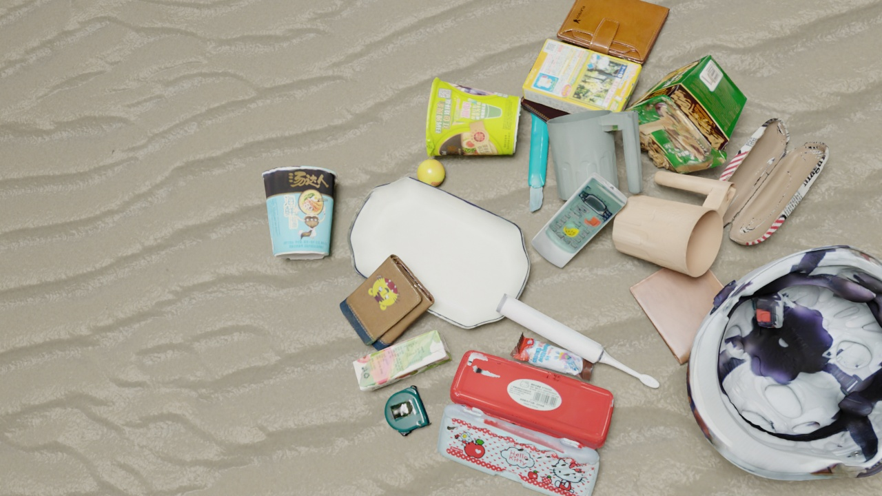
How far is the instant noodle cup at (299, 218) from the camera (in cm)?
90.8
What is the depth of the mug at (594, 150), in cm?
81.1
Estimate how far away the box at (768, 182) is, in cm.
78.9
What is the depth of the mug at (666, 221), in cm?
78.2
